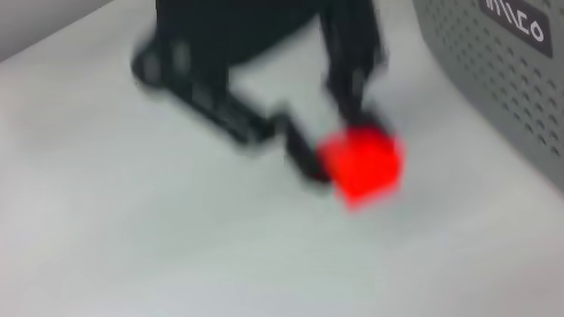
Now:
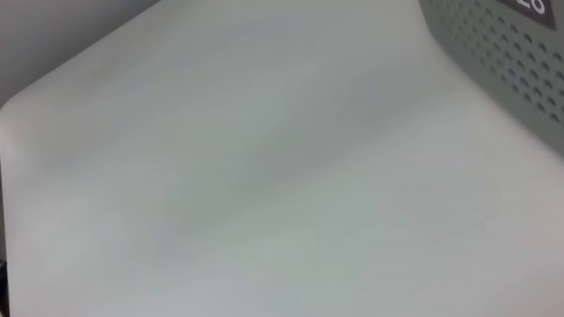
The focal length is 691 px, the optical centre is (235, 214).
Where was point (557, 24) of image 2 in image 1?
[554, 54]
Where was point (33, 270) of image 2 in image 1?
[12, 249]
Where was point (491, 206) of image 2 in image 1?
[473, 220]
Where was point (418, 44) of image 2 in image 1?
[410, 49]
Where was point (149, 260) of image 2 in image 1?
[131, 248]
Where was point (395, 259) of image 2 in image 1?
[376, 265]
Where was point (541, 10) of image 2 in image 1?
[540, 38]
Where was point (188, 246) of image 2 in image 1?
[171, 237]
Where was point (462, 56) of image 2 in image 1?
[454, 68]
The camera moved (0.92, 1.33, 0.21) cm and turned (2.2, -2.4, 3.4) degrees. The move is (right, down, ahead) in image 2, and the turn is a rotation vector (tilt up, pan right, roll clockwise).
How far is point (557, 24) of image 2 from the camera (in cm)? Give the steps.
In image 1: (554, 54)
Lens distortion: small
With the camera's turn undone = (554, 54) rotated by (-2.2, 2.4, -3.4) degrees = (577, 59)
Parallax in y = 59 - 24 = 35 px
Pixels from centre = 59 - 214 = -155 px
Depth = (focal length × move down - pixels from centre × move ahead) / parallax = (691 × 1.33 - (-155) × 0.21) / 35 = (919.03 - (-32.55)) / 35 = 951.58 / 35 = 27.2 cm
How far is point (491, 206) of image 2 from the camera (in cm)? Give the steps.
In image 1: (473, 220)
Lens distortion: small
With the camera's turn undone = (473, 220) rotated by (-2.2, 2.4, -3.4) degrees = (507, 232)
Parallax in y = 232 - 206 = 26 px
Pixels from centre = 232 - 214 = 18 px
Depth = (focal length × move down - pixels from centre × move ahead) / parallax = (691 × 1.33 - 18 × 0.21) / 26 = (919.03 - 3.78) / 26 = 915.25 / 26 = 35.2 cm
